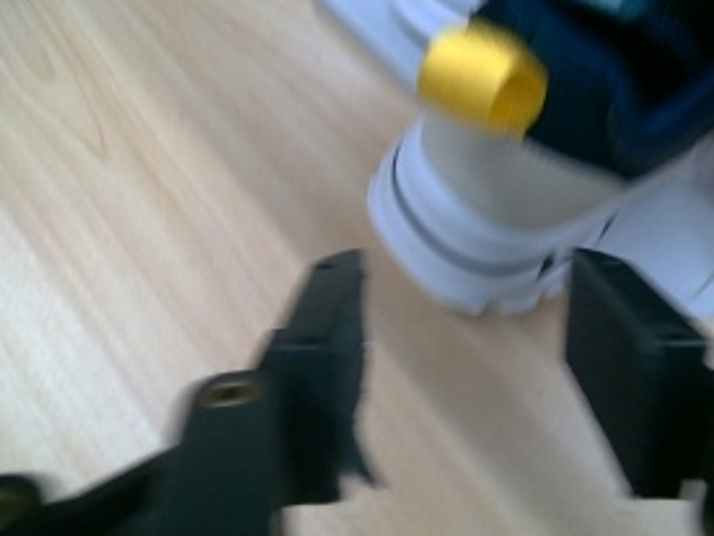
Prompt: Which one's further back, the spot at pixel (376, 34) or the spot at pixel (239, 379)?
Response: The spot at pixel (376, 34).

Prompt: How far away does the spot at pixel (177, 223) sit from the point where this was shot?
Response: Roughly 23.7 cm.

Prompt: Seen from the camera, which is farther off, the spot at pixel (521, 265) or the spot at pixel (197, 1)?
Response: The spot at pixel (197, 1).

